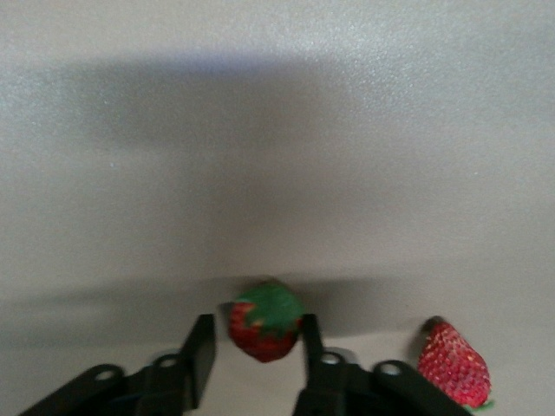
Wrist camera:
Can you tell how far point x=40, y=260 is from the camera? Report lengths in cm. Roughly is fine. About 15 centimeters
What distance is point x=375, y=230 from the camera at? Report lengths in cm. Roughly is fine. About 15 centimeters
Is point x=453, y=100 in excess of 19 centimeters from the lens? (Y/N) N
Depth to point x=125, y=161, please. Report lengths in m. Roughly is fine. About 0.14 meters
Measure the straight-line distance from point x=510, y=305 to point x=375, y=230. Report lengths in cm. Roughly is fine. About 8 centimeters
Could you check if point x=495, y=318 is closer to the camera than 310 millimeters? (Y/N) Y
